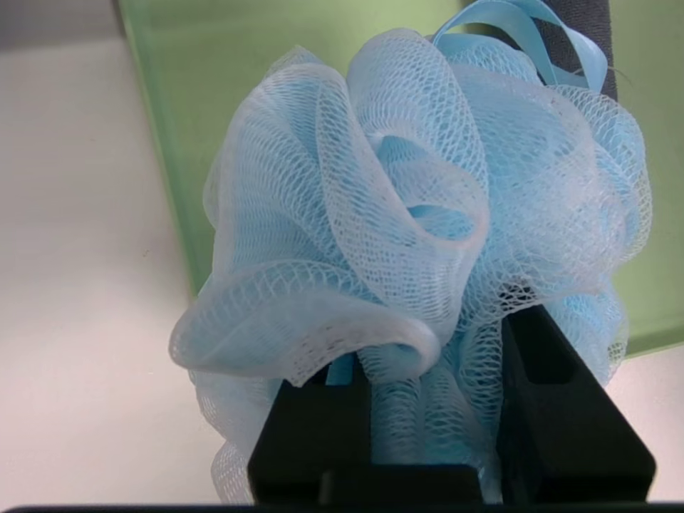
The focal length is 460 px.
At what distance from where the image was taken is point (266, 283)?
0.099 meters

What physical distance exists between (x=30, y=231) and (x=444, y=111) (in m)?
0.232

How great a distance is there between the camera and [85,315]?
255 mm

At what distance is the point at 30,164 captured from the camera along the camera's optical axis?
0.792ft

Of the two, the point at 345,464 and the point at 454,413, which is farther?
the point at 454,413

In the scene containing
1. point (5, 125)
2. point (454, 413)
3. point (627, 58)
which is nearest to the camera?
point (454, 413)

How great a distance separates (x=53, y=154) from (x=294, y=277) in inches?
8.04

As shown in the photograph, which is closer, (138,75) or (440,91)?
(440,91)

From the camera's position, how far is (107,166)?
0.245 m

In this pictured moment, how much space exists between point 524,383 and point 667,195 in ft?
0.869

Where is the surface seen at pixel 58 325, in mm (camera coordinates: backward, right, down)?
(-254, -150, 37)

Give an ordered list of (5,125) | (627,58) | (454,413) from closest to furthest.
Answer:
(454,413), (5,125), (627,58)

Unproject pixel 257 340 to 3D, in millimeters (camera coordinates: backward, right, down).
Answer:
(-97, -17, 17)

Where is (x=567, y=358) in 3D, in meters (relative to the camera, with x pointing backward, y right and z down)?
(-0.092, 0.047, 0.021)

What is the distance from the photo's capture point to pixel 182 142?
0.244 m

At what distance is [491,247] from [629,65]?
0.240 meters

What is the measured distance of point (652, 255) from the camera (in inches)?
11.13

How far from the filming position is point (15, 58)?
0.234 metres

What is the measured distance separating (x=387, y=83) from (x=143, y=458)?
0.258 m

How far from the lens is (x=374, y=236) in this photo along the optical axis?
0.308 feet

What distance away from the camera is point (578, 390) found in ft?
0.277

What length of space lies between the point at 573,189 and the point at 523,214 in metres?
0.012

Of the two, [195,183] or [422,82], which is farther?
[195,183]
